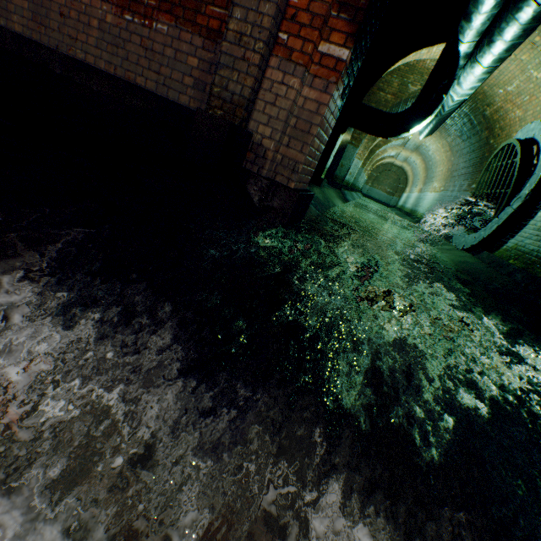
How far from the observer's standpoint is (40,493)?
1.33 metres

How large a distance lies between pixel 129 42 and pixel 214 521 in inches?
173

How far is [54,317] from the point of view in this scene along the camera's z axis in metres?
0.91

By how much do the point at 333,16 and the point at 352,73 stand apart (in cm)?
54

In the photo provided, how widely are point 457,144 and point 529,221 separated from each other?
8992 mm

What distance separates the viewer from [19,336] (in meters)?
1.01

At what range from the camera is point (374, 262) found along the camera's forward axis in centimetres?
407

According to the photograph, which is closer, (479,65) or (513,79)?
(479,65)

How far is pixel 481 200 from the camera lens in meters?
7.75

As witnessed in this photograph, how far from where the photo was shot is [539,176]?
5.59m

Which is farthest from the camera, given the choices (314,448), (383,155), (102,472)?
(383,155)

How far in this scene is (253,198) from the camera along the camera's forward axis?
280cm

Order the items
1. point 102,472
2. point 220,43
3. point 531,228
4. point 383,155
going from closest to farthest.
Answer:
point 102,472 < point 220,43 < point 531,228 < point 383,155

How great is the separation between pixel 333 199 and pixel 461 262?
3.65 m

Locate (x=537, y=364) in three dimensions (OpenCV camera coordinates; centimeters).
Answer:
(230, 81, 233)

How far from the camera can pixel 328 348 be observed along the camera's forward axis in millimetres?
1749

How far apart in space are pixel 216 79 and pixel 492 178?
8326mm

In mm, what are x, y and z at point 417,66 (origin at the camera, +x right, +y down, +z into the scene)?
(4681, -6515, 8633)

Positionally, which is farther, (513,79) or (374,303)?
(513,79)

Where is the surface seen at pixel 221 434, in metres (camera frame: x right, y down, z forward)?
(-0.14, 0.47, 0.77)

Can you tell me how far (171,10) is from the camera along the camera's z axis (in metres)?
2.80

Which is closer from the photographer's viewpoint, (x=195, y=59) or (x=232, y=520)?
(x=232, y=520)

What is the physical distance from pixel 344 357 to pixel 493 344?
185 cm
